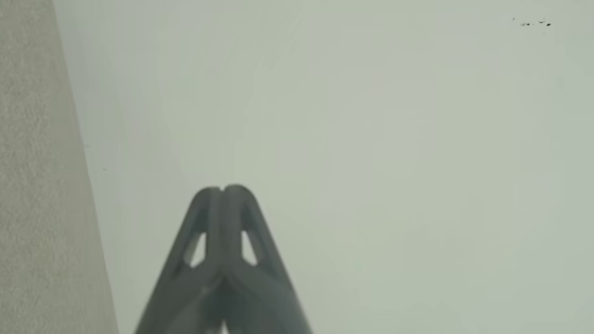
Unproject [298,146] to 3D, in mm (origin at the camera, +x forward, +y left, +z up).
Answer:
(687, 1, 29)

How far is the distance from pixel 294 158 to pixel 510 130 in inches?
11.65

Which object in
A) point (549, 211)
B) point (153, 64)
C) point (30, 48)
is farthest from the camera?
point (549, 211)

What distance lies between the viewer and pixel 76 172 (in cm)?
39.5

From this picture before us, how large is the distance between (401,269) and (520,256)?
192 millimetres

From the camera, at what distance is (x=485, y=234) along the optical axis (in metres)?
0.810

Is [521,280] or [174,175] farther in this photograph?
[521,280]

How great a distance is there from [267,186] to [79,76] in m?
0.295

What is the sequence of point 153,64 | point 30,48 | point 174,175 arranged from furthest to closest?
1. point 174,175
2. point 153,64
3. point 30,48

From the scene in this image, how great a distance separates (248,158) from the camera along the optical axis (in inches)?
27.05

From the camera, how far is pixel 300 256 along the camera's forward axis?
797 mm

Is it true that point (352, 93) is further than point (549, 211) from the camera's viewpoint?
No

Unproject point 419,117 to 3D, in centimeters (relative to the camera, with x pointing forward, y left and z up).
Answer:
(68.3, -16.0, 6.7)

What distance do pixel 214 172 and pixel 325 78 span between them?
0.201 metres

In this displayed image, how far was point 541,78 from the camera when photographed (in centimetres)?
67.0

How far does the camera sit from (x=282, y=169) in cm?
70.4

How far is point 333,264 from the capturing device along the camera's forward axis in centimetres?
81.7

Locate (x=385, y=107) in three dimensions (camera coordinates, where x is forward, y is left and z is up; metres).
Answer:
(0.669, -0.113, 0.079)

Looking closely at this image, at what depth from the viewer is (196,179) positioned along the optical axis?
69.2 centimetres

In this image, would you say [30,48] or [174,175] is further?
[174,175]

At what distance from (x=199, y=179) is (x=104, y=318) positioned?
267 mm

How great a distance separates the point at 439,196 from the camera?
759mm

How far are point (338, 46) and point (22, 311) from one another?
0.458 meters
